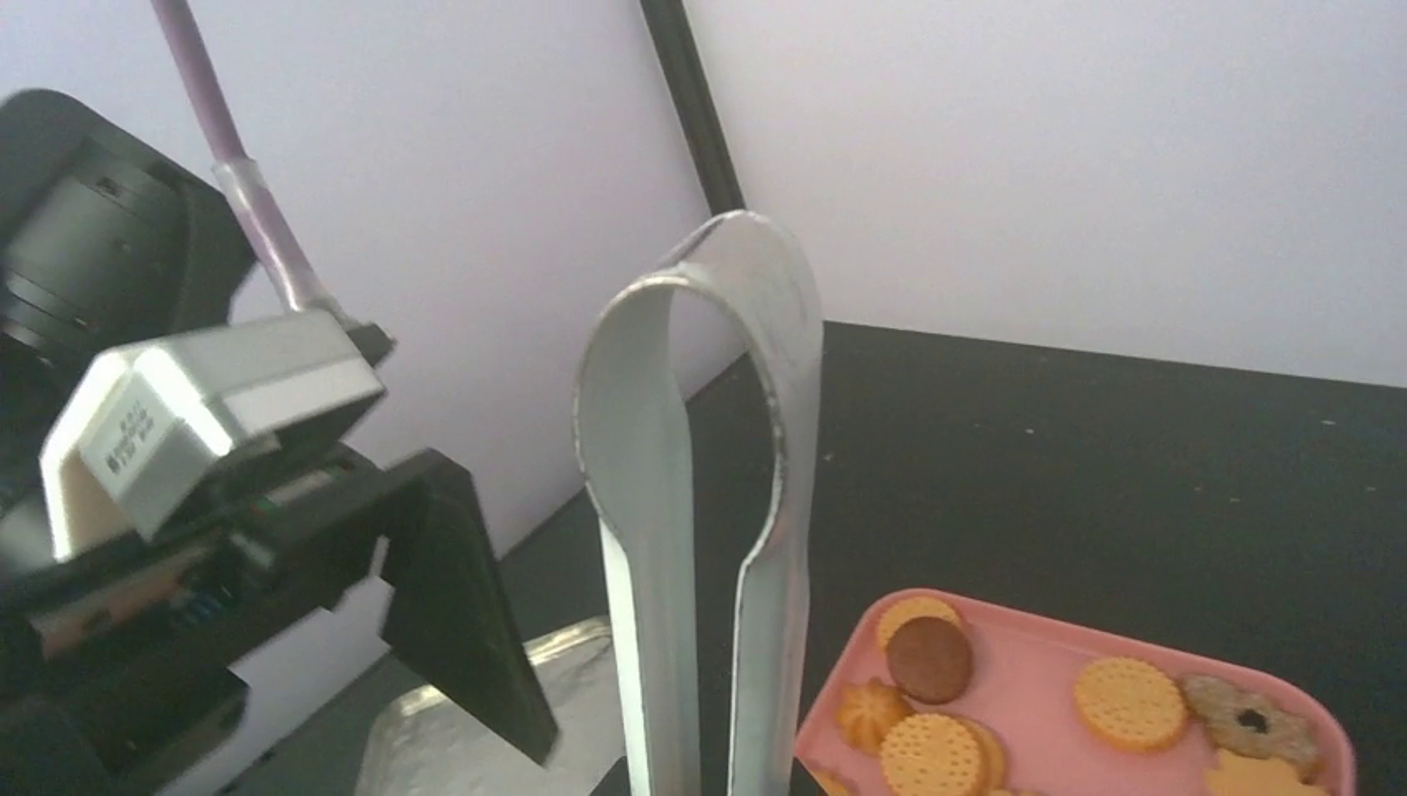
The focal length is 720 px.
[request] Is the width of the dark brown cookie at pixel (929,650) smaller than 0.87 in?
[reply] no
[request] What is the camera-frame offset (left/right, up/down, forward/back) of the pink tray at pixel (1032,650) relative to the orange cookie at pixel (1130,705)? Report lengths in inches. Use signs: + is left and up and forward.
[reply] 0.9, 0.3, 2.0
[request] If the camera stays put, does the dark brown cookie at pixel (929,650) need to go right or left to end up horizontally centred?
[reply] left
